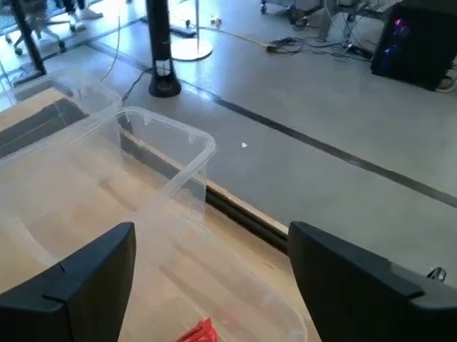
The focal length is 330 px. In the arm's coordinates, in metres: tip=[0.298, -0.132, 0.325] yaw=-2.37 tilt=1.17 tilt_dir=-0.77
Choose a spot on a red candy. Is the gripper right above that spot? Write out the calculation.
Red candy: pixel (201, 337)
Going straight down, the gripper lands: below the picture
Offset right in the picture ≈ -0.015 m
Offset up in the picture ≈ 0.085 m
Picture right, in the arm's axes = (cos(yaw), sin(yaw)) = (cos(-2.37), sin(-2.37)) = (-0.717, -0.697)
Picture up, in the arm's axes = (-sin(yaw), cos(yaw)) = (0.697, -0.717)
Move = offset right × picture right + offset up × picture up = -0.015 × (-0.717, -0.697) + 0.085 × (0.697, -0.717) = (0.070, -0.050) m
New position = tip + move = (0.298, -0.132) + (0.070, -0.050) = (0.368, -0.182) m
Length of the move = √(0.070² + (-0.050)²) = 0.086 m
Lined up (within 0.02 m)? 0.086 ≥ 0.02, so no
